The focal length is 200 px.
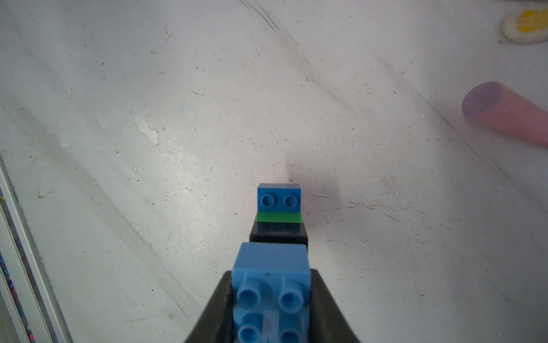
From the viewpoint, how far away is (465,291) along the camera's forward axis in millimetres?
206

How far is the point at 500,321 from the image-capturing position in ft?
0.681

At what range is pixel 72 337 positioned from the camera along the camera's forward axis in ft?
0.751

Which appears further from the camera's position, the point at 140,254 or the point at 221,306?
the point at 140,254

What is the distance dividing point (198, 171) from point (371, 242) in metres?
0.188

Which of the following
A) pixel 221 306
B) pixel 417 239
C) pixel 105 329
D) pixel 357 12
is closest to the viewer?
pixel 221 306

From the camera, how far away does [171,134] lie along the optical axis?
199 millimetres

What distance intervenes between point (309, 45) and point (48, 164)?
11.68 inches

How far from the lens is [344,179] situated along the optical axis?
0.198m

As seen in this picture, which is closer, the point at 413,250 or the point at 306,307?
the point at 306,307

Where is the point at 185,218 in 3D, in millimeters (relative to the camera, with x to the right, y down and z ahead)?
(-94, 46, 208)

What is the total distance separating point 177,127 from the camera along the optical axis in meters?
0.198

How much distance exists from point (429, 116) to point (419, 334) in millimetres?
207

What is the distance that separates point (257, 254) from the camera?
0.091m

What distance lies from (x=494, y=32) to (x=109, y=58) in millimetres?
360

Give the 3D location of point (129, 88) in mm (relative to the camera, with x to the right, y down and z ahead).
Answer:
(-146, -78, 195)

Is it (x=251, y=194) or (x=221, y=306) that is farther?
(x=251, y=194)

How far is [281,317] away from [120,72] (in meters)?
0.244

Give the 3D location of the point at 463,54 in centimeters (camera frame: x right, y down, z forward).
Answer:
(17.0, -9.8, 18.1)

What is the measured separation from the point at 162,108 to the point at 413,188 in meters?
0.259

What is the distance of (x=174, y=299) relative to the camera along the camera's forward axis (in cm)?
21.8

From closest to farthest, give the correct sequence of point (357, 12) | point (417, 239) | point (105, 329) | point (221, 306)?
point (221, 306), point (357, 12), point (417, 239), point (105, 329)

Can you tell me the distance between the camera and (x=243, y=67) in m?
0.189
